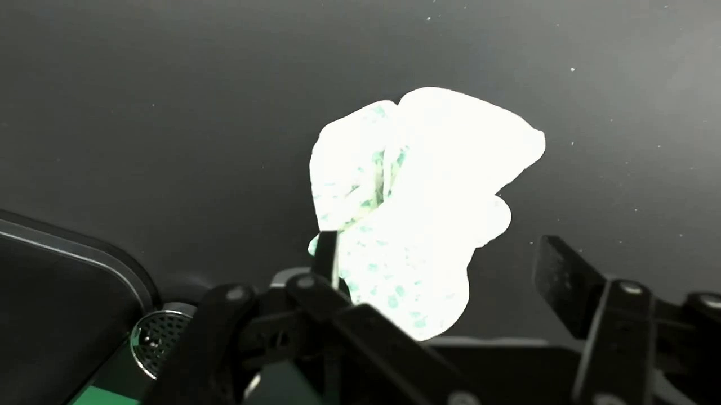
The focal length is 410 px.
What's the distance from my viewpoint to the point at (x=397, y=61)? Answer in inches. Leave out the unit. 13.1
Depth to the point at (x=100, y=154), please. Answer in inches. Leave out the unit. 14.7
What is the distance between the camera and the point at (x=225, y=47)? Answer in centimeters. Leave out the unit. 33.7
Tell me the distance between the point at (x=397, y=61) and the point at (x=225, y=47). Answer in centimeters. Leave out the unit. 14.0
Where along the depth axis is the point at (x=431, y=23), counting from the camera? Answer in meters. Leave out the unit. 0.322
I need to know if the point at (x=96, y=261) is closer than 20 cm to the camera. Nope.
